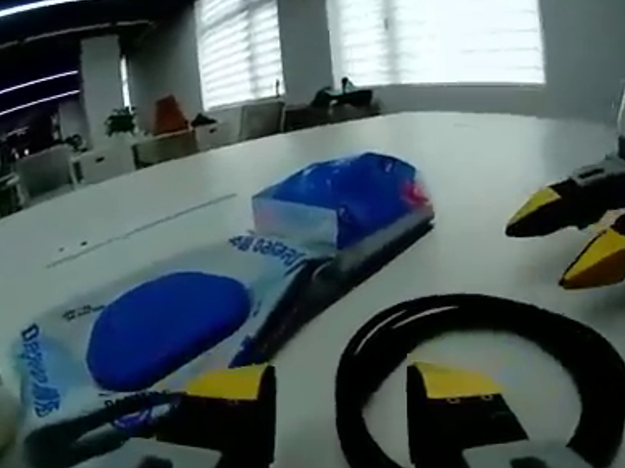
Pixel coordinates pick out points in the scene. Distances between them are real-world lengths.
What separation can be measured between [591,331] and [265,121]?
279.2 centimetres

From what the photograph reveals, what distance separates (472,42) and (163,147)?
2.712 metres

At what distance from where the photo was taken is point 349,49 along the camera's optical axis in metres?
2.499

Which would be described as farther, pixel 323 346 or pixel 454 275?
pixel 454 275

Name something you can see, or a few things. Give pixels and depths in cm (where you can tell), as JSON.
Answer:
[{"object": "blue tissue packet", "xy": [339, 205], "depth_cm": 24.9}, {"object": "white table", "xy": [614, 331], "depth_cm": 13.2}, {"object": "black coiled cable", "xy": [603, 388]}, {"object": "flat blue-and-white wipes pack", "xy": [154, 331], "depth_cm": 17.8}]

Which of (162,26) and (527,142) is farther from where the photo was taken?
(162,26)

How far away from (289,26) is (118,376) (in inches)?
130.79

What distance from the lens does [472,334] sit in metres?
0.167

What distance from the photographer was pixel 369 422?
0.129 meters

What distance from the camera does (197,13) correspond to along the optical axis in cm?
377.8

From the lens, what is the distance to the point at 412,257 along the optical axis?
264mm

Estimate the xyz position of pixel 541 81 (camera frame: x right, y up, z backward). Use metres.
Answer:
(1.391, 0.922, -1.585)

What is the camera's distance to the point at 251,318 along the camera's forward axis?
189 millimetres

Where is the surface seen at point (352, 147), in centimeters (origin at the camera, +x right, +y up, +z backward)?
(9.6, 20.8, -80.2)

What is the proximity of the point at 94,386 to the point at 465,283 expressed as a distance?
23.6 cm

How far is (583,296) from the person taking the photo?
6.68 inches

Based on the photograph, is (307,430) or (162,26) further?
(162,26)

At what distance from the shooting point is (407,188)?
1.008ft
